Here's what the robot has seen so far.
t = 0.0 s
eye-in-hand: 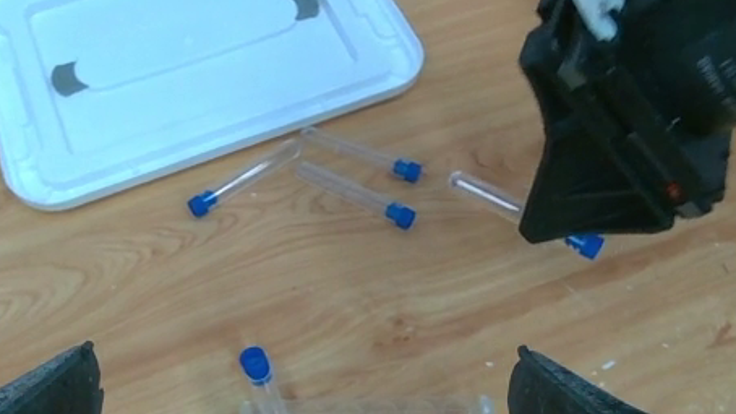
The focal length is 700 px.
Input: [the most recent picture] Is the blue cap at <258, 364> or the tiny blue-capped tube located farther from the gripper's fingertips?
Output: The tiny blue-capped tube
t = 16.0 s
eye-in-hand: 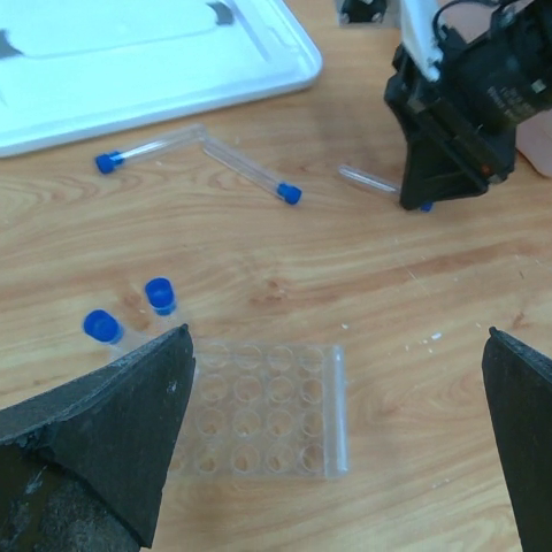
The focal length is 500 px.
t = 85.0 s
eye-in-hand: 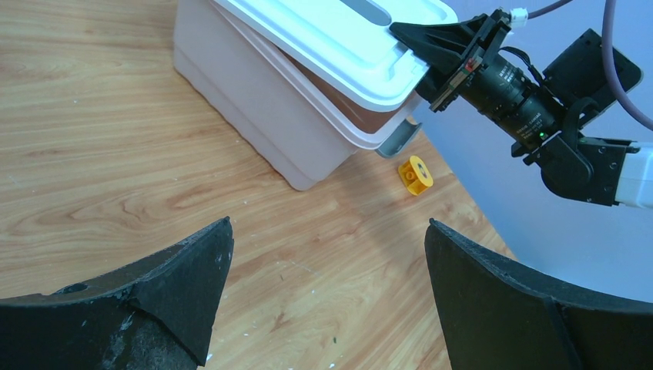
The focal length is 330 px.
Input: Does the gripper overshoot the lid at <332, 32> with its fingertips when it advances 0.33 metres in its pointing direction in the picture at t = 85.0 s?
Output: Yes
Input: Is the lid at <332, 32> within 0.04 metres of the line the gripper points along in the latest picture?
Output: Yes
